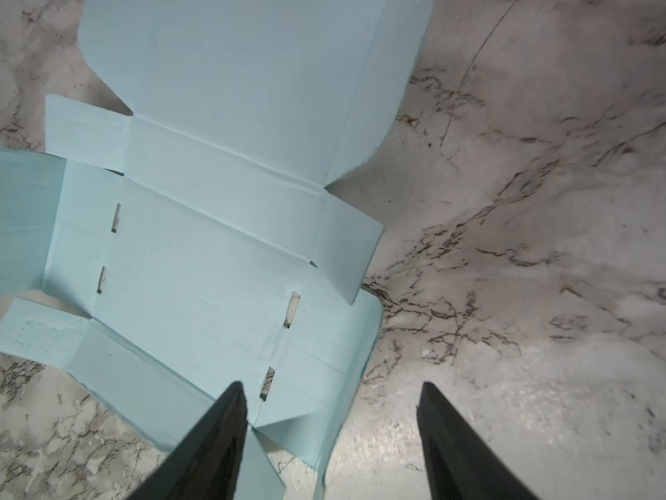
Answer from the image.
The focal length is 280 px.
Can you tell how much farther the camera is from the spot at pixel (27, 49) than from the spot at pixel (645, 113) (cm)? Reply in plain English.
How much farther the spot at pixel (27, 49) is than the spot at pixel (645, 113) from the camera: 10.7 centimetres.
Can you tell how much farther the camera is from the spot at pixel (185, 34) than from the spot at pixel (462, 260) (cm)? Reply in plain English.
How much farther the spot at pixel (185, 34) is than the spot at pixel (462, 260) from the camera: 3.7 centimetres.
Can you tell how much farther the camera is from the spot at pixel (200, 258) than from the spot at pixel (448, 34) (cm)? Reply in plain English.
How much farther the spot at pixel (200, 258) is than the spot at pixel (448, 34) from the camera: 5.0 centimetres.
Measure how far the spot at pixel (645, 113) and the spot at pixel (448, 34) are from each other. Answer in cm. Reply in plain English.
A string stretched from the spot at pixel (645, 113) to the spot at pixel (448, 34) would measure 8.5 centimetres.
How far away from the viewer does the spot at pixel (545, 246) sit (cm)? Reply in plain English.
Along the camera's viewing axis, the spot at pixel (545, 246) is 12.3 centimetres out.
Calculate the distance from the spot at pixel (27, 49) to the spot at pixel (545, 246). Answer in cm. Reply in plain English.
The straight-line distance between the spot at pixel (27, 49) and the spot at pixel (545, 246) is 37.8 centimetres.
